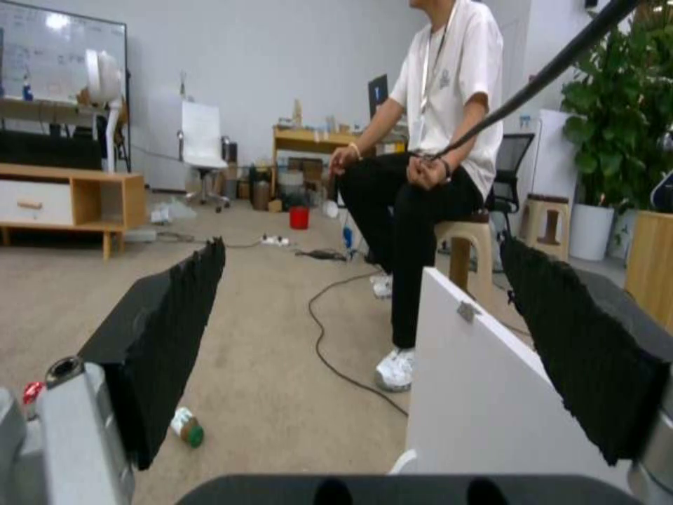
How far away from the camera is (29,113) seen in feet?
9.826

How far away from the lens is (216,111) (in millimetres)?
4014

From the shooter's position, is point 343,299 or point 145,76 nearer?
point 343,299

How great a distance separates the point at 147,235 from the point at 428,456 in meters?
2.464

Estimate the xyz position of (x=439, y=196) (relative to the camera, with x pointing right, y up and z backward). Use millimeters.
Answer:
(348, 138, -1164)

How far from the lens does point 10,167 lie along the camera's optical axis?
193.6 centimetres

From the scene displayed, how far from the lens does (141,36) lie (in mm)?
4387

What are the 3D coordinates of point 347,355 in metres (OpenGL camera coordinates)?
(0.038, -0.317, -1.344)

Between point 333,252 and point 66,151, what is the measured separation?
71.63 inches

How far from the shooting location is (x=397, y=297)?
1.150 meters

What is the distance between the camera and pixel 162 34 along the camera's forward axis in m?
4.425

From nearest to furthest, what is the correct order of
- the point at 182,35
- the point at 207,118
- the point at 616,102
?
the point at 616,102
the point at 207,118
the point at 182,35

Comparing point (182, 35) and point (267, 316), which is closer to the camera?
point (267, 316)

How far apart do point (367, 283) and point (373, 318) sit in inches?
18.82

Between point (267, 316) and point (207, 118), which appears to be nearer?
point (267, 316)

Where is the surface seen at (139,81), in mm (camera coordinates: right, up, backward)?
(-2631, 1675, -4479)

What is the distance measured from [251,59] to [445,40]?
398.0cm

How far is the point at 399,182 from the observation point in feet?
4.728

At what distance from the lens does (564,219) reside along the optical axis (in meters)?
2.936

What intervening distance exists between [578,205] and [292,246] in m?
2.823

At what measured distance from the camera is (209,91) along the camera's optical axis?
4.658 m

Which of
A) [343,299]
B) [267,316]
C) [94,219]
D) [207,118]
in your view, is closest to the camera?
[267,316]

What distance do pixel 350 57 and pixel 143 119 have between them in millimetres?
2933
